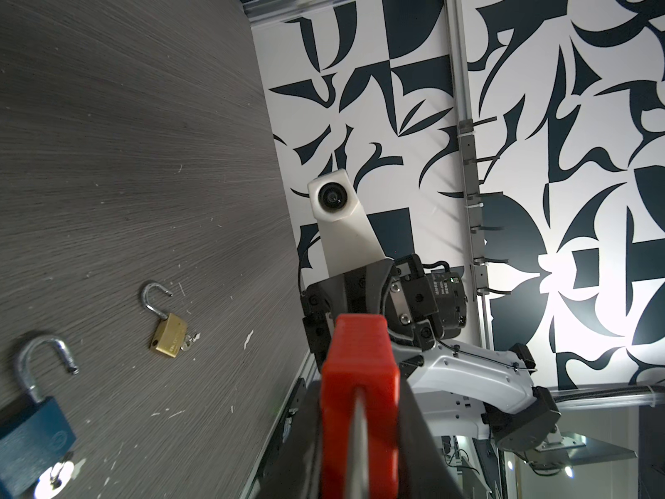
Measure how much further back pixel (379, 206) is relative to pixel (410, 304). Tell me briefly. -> Roughly 50 cm.
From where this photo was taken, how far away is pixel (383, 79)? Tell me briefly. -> Somewhere near 64 cm.
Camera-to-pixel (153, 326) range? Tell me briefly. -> Roughly 29 cm from the viewpoint.
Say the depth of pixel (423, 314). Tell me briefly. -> Around 20 cm.
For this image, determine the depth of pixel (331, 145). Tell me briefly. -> 70 cm, roughly.
